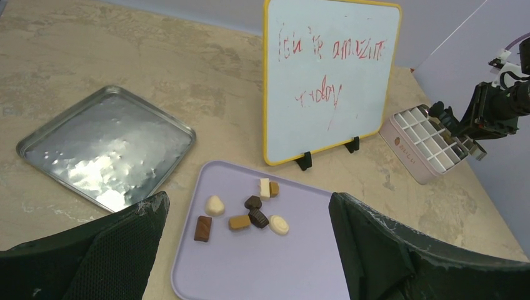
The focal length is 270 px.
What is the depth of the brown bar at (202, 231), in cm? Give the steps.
True size ≈ 3.4 cm
Opposite edges: (201, 240), (205, 216)
Apparent size = √((205 - 201)² + (240 - 216)²) = 24 px
Depth = focal length × true size / apparent size = 270 × 3.4 / 24 = 38.2 cm
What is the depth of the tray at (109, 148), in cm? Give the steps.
True size ≈ 19.0 cm
Opposite edges: (60, 113), (164, 179)
Apparent size = √((164 - 60)² + (179 - 113)²) = 123 px
Depth = focal length × true size / apparent size = 270 × 19.0 / 123 = 41.7 cm
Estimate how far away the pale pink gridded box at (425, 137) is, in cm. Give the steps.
True size ≈ 18.1 cm
Opposite edges: (405, 111), (450, 169)
Apparent size = √((450 - 405)² + (169 - 111)²) = 73 px
Depth = focal length × true size / apparent size = 270 × 18.1 / 73 = 66.9 cm
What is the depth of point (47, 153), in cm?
38.0
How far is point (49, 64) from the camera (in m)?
0.46
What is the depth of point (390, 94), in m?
0.82
